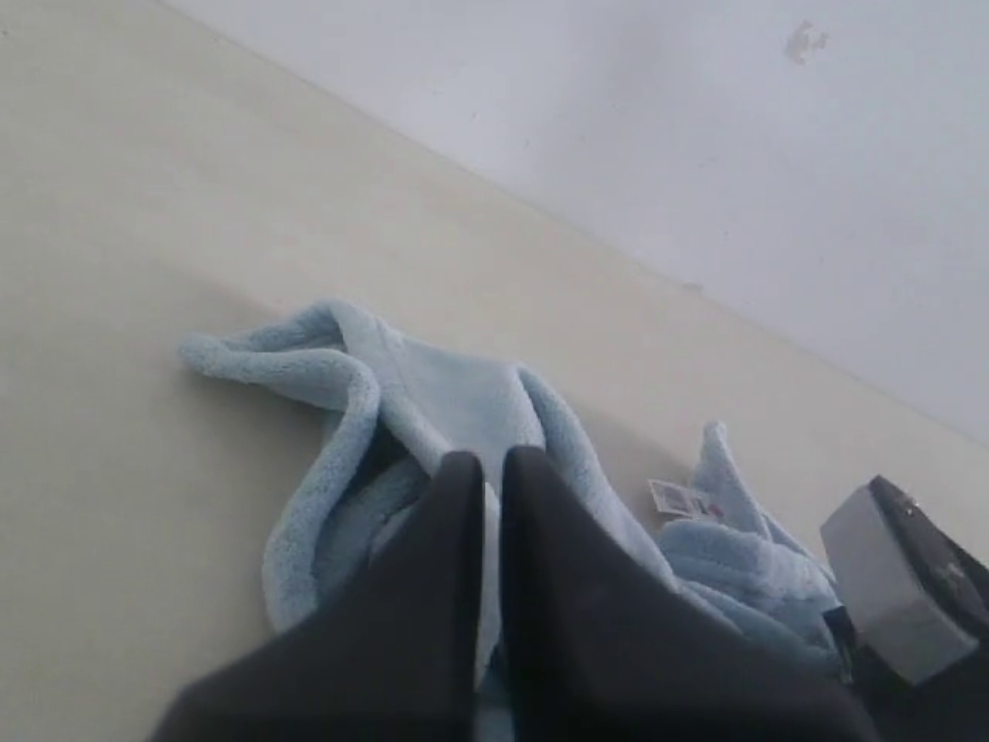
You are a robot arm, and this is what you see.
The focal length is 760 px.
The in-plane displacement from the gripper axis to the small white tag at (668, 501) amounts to 10.3 cm to the right and 17.8 cm down.
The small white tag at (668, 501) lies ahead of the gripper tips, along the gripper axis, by 28.8 cm.
